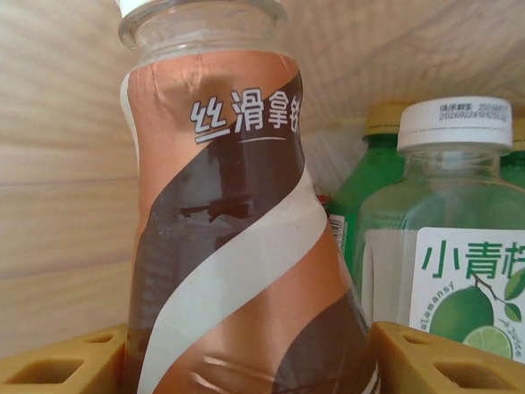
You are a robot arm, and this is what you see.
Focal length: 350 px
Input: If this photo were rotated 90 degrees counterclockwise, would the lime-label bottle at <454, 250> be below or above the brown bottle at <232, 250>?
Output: above
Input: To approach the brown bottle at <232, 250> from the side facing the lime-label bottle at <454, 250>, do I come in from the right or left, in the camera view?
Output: right
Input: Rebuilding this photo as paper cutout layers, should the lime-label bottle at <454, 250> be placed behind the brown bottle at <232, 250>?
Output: yes
